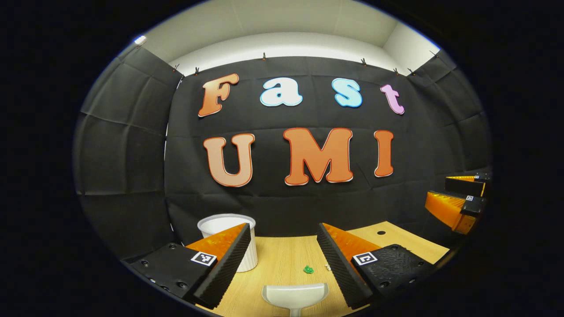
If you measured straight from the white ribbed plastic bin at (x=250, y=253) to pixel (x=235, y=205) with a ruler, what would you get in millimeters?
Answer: 299 millimeters.
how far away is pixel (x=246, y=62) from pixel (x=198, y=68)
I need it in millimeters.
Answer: 463 millimeters.
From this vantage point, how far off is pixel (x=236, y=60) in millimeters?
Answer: 740 millimeters.
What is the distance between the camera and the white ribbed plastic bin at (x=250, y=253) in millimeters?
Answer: 376 millimeters.
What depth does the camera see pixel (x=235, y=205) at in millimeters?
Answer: 627 millimeters.
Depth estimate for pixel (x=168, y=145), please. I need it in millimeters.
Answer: 650 millimeters.
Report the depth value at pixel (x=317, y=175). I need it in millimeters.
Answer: 622 millimeters.
